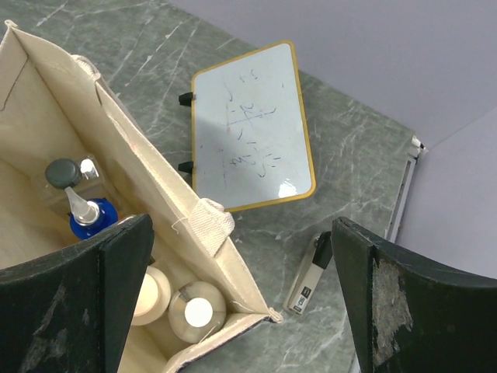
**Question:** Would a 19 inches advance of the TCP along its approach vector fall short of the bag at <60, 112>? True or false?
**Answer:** False.

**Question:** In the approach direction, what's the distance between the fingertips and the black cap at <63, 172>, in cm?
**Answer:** About 14.8 centimetres.

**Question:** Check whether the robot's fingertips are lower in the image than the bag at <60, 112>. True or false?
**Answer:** True.

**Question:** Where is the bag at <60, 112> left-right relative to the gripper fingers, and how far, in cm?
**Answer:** Around 22.5 centimetres left.

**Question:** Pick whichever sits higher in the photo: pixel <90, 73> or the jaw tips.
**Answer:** Pixel <90, 73> is higher in the photo.

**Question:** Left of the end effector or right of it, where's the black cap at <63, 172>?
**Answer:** Looks like left.

